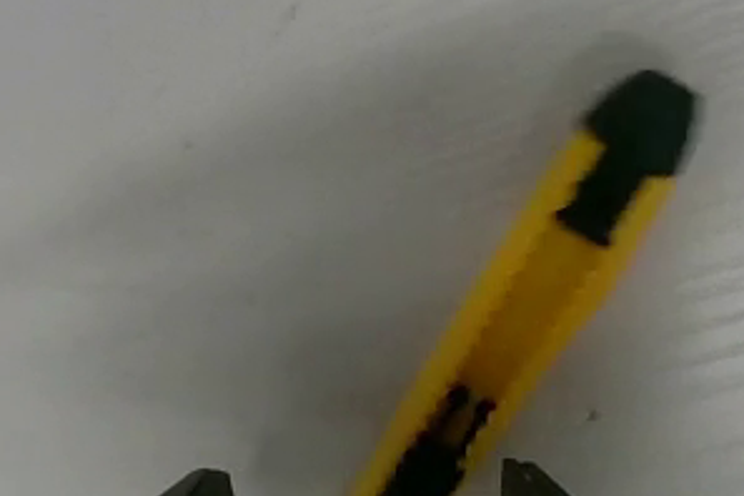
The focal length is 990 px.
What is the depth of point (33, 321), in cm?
16.3
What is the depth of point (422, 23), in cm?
13.2
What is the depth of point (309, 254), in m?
0.149
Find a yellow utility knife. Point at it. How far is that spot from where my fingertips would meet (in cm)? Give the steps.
Where the fingertips would meet: at (365, 486), depth ≈ 14.9 cm
Yellow utility knife: at (604, 189), depth ≈ 13.2 cm
Ahead = object depth - fingertip depth = 13.2 - 14.9 = -1.7 cm
Right of the fingertips ≈ 3.2 cm
Down from the fingertips ≈ -4.2 cm
Total distance = √(ahead² + right² + down²) = √((-1.7)² + 3.2² + (-4.2)²) = 5.5 cm
